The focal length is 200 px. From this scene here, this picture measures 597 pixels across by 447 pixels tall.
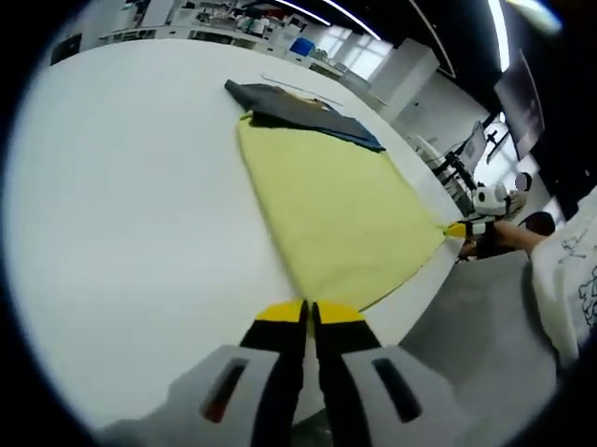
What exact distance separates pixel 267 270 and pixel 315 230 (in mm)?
62

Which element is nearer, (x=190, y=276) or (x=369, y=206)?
(x=190, y=276)

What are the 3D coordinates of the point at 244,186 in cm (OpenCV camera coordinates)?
(-5.6, -2.9, 16.8)

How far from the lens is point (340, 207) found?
21.7 centimetres

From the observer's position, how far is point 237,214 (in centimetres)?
14.9

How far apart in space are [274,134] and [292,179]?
0.08 meters

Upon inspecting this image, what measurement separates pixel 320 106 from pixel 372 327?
0.45m

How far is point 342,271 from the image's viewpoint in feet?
0.54

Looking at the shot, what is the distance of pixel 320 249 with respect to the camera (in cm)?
16.7

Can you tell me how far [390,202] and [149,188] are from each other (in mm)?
309

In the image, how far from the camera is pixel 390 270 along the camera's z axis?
198 millimetres

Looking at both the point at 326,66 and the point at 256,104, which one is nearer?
the point at 256,104

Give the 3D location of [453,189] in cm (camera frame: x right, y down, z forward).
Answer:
(160.3, -32.1, 172.1)

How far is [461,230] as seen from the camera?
31.4 cm

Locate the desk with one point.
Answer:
[131,205]

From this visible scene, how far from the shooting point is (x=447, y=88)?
328.2 centimetres

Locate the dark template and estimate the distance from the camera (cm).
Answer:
(303, 112), 33.0 cm

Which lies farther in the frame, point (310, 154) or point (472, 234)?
point (472, 234)

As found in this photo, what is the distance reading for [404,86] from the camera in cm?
328.8
